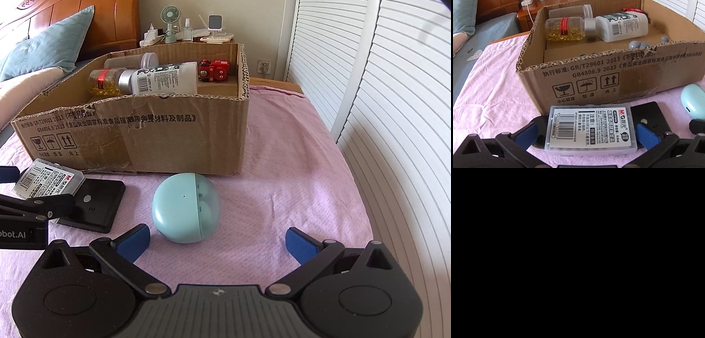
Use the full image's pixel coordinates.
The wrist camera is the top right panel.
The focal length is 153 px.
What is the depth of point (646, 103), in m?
0.179
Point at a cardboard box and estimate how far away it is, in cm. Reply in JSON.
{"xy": [630, 77], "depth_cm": 15.9}
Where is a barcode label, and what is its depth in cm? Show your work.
Pixel: (592, 130)
Edge pixels: (548, 129), (629, 126)
Size in the image = √((629 − 548)² + (129 − 126)²) = 81 px
Physical size ≈ 7.9 cm
Distance from the camera = focal length × physical size ÷ size in the image = 153 × 7.9 ÷ 81 = 14.9 cm
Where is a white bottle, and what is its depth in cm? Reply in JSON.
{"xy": [623, 27], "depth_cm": 23.7}
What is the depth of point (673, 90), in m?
0.196
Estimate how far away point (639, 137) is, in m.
0.129
